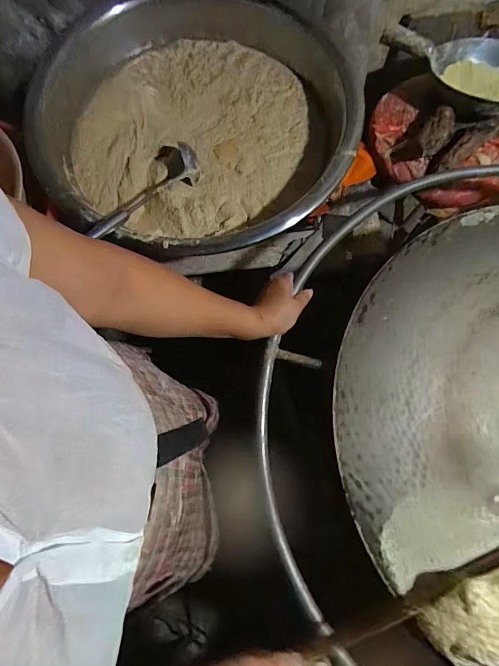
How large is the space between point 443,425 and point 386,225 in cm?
98.4

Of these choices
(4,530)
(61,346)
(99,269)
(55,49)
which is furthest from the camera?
(55,49)

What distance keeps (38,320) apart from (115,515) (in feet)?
0.425

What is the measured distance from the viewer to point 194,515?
0.562 m

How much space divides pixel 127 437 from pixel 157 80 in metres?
0.838

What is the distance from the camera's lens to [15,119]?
759 mm

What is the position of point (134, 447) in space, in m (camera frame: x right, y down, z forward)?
(-0.075, 0.074, 0.257)

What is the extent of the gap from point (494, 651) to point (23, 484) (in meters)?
0.487

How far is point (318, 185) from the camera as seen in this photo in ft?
2.114

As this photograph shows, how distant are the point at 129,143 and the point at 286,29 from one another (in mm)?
422

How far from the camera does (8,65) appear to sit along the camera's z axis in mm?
711

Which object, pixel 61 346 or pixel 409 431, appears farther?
pixel 409 431

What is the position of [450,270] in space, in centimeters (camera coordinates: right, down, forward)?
(28.7, -9.1, 54.7)

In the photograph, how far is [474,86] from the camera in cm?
78.7

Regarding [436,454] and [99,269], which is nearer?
[99,269]

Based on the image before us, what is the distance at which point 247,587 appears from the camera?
120.8 cm

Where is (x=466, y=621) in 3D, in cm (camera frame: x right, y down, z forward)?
(22.3, 29.5, 42.0)

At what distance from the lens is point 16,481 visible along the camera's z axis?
0.200 meters

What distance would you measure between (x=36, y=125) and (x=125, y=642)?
1.365 metres

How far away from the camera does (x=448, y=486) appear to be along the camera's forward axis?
1.620 feet

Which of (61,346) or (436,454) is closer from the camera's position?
(61,346)

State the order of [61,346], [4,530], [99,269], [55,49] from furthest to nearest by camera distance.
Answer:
[55,49], [99,269], [61,346], [4,530]

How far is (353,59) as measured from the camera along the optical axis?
79.8cm
